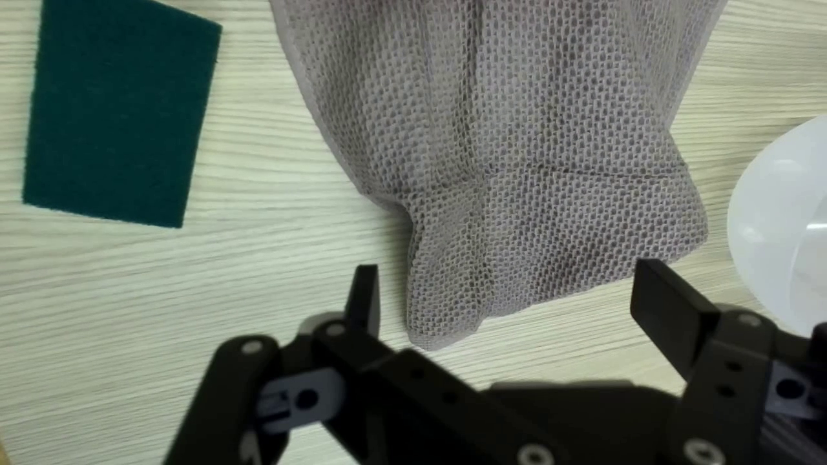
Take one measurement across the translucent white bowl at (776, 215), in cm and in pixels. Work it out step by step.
Real size ≈ 14.4 cm
Opposite edges: (777, 139), (777, 316)
Size in pixels = 316 - 139 = 177 px
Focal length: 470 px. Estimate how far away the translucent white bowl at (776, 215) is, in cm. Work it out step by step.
Depth = focal length * real size / size in pixels = 470 * 14.4 / 177 = 38.2 cm
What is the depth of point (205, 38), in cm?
22.7
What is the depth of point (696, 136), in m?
0.385
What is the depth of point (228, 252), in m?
0.288
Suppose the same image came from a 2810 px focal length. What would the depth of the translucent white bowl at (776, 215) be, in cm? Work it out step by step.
Depth = focal length * real size / size in pixels = 2810 * 14.4 / 177 = 228.6 cm
